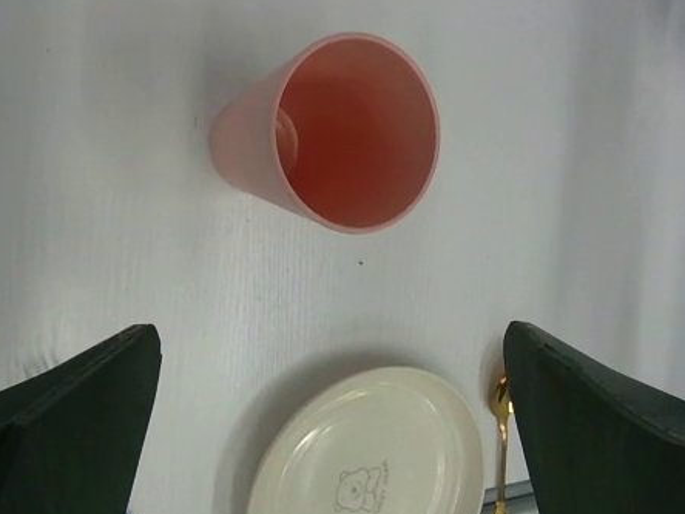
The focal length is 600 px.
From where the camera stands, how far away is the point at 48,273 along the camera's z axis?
32.4 cm

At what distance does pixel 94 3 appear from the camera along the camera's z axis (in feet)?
1.04

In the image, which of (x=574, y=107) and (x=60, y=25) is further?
(x=574, y=107)

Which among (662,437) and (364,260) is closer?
(662,437)

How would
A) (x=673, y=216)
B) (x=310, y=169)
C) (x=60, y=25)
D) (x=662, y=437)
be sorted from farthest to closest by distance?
(x=673, y=216)
(x=310, y=169)
(x=60, y=25)
(x=662, y=437)

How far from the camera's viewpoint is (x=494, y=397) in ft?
1.64

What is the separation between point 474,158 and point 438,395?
0.18m

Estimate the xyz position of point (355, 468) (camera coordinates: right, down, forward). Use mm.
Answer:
(9, 155, 443)

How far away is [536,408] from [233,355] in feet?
0.93

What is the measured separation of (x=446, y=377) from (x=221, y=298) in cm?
20.0

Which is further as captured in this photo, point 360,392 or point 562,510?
point 360,392

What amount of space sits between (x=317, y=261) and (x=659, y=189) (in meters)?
0.36

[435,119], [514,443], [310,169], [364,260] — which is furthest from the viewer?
[514,443]

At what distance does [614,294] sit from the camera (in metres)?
0.56

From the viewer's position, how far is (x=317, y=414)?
1.375ft

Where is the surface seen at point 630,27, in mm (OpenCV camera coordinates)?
(249, -199, 523)

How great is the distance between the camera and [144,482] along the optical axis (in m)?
0.37

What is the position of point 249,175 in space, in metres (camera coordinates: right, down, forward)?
(-0.047, -0.041, 0.300)

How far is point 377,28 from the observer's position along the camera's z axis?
40.2cm

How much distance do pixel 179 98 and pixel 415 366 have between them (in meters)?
0.26

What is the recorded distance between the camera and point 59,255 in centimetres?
32.6

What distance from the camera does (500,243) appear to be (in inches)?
19.02

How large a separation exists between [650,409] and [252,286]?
312mm
